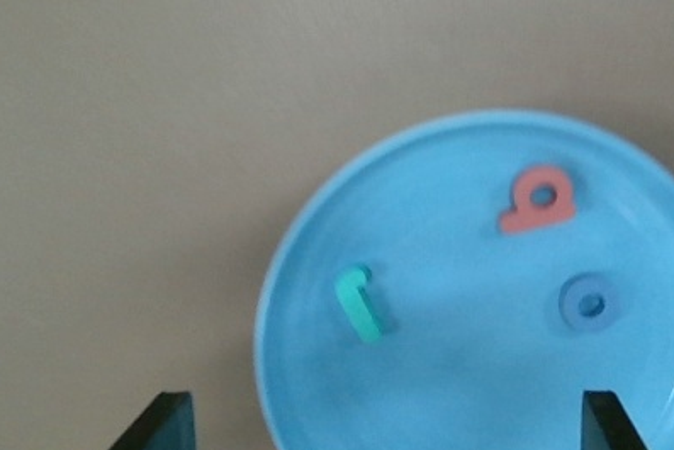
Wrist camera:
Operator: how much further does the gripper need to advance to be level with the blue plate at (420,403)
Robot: about 4.7 inches
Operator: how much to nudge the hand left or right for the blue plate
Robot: right by 0.2 inches
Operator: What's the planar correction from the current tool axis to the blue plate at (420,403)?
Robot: right by 0.2 inches, down by 2.2 inches
